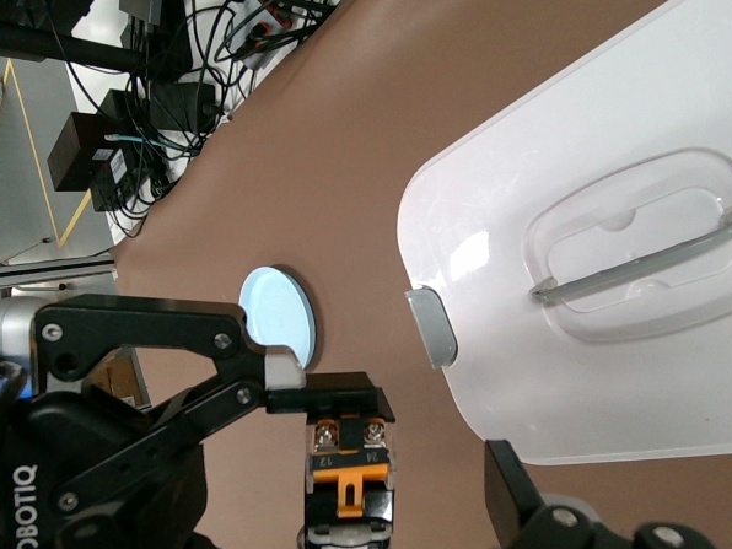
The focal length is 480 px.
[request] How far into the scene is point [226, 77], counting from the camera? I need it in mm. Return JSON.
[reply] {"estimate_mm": 782}
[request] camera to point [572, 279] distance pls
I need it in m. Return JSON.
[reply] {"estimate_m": 0.298}
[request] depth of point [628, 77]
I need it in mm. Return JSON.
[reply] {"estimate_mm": 261}
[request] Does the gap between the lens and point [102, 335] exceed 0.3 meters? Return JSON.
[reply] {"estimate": false}
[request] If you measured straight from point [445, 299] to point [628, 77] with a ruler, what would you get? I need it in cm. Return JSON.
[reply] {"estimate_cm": 18.4}
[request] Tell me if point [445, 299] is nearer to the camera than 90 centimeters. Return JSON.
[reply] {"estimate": true}
